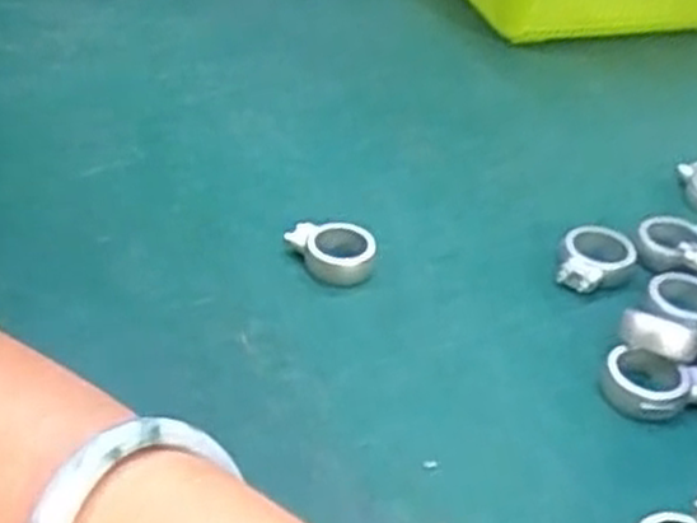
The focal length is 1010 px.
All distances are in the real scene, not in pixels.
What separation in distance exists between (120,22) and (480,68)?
0.627 feet

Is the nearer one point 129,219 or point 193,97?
point 129,219

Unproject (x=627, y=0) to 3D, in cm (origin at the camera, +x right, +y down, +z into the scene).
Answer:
(14.1, -13.4, 53.0)

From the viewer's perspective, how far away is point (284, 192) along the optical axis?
41.3 cm

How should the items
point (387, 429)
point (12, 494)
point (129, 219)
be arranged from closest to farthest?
1. point (12, 494)
2. point (387, 429)
3. point (129, 219)

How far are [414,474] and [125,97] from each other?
9.68 inches

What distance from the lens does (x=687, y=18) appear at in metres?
0.55

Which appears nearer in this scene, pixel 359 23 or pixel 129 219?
pixel 129 219

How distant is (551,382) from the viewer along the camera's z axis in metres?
0.34

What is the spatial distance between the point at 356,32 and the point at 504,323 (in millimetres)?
247

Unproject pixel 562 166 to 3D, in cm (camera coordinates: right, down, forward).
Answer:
(9.0, -4.1, 44.2)

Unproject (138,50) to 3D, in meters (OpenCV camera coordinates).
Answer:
(-0.107, -0.108, 0.501)

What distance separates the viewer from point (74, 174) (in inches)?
16.03

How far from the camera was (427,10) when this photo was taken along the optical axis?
58.7cm

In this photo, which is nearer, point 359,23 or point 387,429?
point 387,429

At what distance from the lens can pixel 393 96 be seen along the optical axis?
488 mm

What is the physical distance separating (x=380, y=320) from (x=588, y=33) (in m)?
0.26

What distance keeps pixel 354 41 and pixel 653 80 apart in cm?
15.2

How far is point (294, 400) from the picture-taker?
32.2 centimetres

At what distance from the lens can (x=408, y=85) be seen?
0.50 meters

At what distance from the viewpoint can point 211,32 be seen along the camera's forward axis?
519mm

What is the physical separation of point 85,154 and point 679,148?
26.1 centimetres

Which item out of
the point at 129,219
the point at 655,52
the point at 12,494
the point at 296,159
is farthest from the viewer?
the point at 655,52
